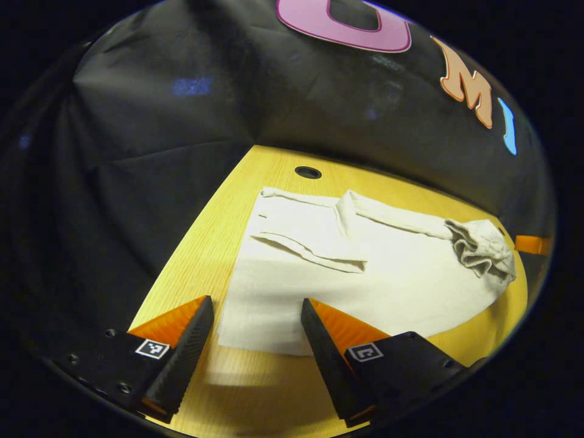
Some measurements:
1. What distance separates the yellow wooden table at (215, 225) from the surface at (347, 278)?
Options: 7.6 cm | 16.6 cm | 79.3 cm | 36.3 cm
16.6 cm
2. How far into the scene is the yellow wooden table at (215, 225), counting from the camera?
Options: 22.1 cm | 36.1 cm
22.1 cm
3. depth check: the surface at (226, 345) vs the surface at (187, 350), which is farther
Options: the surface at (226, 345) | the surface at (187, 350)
the surface at (226, 345)
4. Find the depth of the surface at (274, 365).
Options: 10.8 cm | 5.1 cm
10.8 cm
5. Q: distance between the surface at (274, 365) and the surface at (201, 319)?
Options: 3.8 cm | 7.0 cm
7.0 cm
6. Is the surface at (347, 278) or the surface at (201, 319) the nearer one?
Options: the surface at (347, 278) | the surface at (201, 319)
the surface at (201, 319)
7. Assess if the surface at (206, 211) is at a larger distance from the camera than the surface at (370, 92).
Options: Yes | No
No
